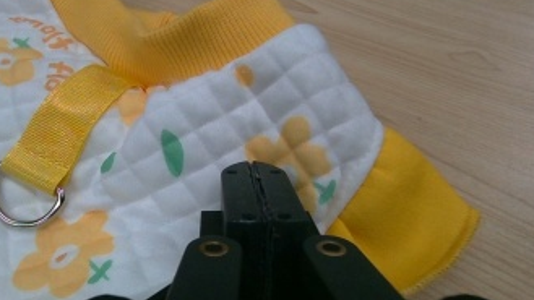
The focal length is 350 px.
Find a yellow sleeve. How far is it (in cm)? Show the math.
Location: (403, 211)
Endpoints: (364, 184), (455, 257)
Apparent span = √((455 - 364)² + (257 - 184)²) = 117 px
Physical span ≈ 3.5 cm
Depth = focal length × physical span / apparent span = 350 × 3.5 / 117 = 10.5 cm
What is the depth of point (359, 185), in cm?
10.0
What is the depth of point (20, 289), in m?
0.10
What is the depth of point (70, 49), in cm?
13.6
